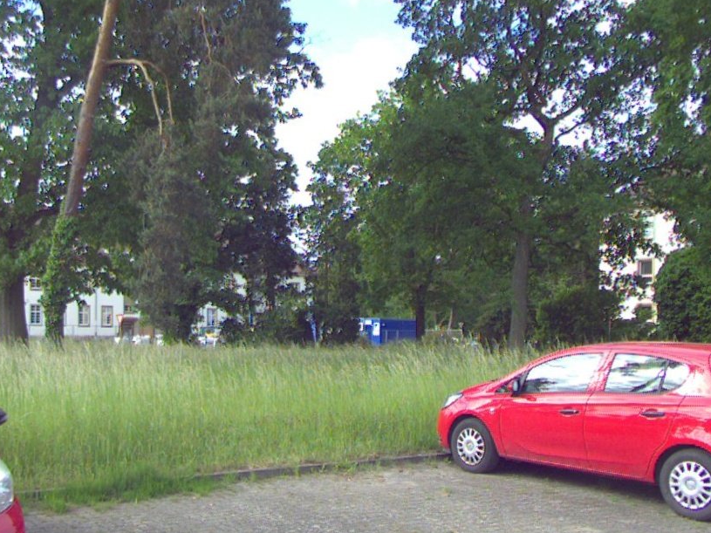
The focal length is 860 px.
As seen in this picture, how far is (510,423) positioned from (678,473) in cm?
182

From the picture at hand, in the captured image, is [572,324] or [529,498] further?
[572,324]

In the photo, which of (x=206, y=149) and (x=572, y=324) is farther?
(x=572, y=324)

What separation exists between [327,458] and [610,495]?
288cm

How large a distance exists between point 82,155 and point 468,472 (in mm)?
24461

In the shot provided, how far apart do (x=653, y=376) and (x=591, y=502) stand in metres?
1.25

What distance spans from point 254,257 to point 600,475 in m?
47.3

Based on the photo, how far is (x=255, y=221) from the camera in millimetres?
55587

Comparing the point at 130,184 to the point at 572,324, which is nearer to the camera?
the point at 130,184

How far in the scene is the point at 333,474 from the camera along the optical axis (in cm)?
906

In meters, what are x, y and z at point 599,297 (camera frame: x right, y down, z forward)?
(10.90, 1.47, 41.61)

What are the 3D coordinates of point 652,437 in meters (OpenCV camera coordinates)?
(2.63, 1.50, 8.22)

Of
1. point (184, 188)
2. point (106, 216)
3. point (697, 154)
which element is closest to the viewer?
point (184, 188)

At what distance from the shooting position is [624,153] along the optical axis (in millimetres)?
32407

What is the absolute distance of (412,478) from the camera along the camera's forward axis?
352 inches

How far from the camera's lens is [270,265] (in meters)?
55.3

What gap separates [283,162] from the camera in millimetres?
61562

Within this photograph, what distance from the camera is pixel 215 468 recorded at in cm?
860

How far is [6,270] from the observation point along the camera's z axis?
29.5 meters

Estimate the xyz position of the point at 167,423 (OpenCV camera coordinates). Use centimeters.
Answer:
(-210, 169, 935)

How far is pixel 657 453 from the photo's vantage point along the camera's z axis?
27.2ft

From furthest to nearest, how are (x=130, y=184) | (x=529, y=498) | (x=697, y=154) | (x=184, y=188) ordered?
(x=697, y=154) > (x=130, y=184) > (x=184, y=188) > (x=529, y=498)

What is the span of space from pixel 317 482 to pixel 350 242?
47740 millimetres
